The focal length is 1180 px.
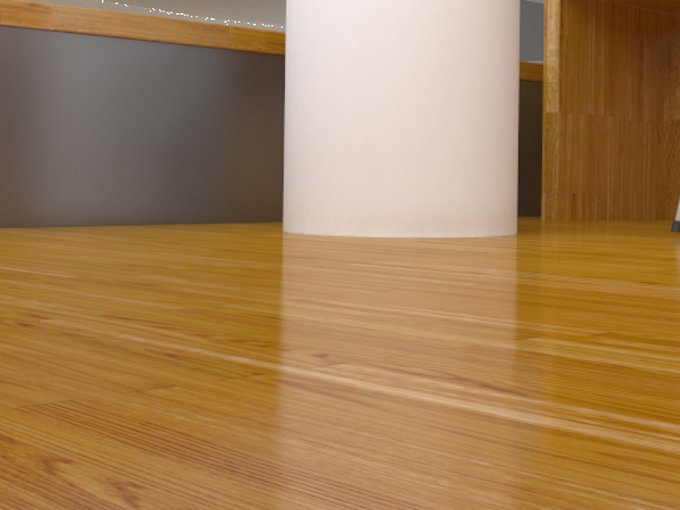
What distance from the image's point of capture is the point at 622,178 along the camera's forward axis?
2.95 metres

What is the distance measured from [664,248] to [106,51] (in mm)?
1150

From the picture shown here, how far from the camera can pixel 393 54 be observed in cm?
193

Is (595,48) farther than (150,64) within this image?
Yes

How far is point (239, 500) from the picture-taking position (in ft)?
1.22

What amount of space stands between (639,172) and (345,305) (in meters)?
2.23

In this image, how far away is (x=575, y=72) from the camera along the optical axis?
9.21 ft

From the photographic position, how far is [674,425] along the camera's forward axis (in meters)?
0.47

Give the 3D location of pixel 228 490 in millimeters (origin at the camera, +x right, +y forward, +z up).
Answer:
(-35, 382, -74)

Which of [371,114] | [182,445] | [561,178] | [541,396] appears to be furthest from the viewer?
[561,178]

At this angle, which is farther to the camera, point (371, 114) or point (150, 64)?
point (150, 64)

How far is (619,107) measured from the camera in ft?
9.61

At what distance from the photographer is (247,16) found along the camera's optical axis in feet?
49.5

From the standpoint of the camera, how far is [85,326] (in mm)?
788

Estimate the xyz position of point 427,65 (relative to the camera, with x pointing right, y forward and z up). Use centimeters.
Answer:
(14, 193, 31)

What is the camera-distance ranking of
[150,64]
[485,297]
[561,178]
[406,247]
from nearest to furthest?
[485,297]
[406,247]
[150,64]
[561,178]

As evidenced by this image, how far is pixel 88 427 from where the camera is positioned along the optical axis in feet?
1.57

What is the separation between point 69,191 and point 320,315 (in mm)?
1487

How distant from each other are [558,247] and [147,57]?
1006 mm

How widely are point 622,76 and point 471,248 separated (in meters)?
1.44

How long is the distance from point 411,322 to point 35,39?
156 cm

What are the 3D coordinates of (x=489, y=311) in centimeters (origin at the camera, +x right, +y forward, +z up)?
(11, 88, -4)
